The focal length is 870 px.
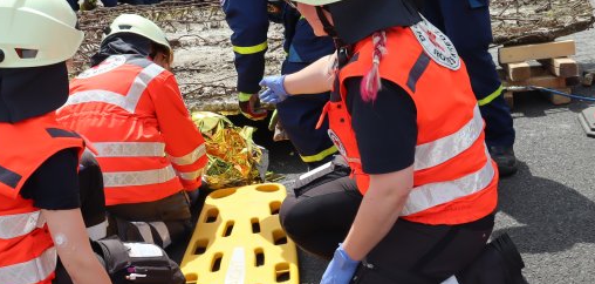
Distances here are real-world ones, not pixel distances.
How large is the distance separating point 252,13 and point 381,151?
159 centimetres

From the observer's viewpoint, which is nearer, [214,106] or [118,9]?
[214,106]

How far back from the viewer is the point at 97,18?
710 cm

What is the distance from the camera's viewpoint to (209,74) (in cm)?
601

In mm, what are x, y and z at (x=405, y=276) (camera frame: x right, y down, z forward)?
(368, 454, 2986)

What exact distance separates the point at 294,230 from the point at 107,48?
1.37 meters

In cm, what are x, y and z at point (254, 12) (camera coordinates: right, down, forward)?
(-20, -60, 405)

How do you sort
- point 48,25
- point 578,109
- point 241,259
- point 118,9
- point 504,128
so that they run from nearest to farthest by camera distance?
point 48,25, point 241,259, point 504,128, point 578,109, point 118,9

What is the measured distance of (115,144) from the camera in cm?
391

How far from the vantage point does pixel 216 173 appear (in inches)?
192

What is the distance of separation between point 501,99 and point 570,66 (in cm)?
127

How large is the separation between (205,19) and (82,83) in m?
3.41

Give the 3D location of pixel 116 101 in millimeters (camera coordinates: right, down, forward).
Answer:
(-815, -182, 3934)

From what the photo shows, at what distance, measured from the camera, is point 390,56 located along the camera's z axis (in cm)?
270

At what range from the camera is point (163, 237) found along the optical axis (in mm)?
4154

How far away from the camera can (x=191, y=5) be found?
24.7 feet

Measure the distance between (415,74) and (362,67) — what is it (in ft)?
0.54

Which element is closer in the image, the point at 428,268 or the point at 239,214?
the point at 428,268

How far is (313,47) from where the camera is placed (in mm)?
4074

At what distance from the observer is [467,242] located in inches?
119

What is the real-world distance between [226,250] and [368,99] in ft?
5.23

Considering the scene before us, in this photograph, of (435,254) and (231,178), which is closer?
(435,254)

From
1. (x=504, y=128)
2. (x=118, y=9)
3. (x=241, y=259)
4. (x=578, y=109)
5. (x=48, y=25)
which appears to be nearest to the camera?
(x=48, y=25)
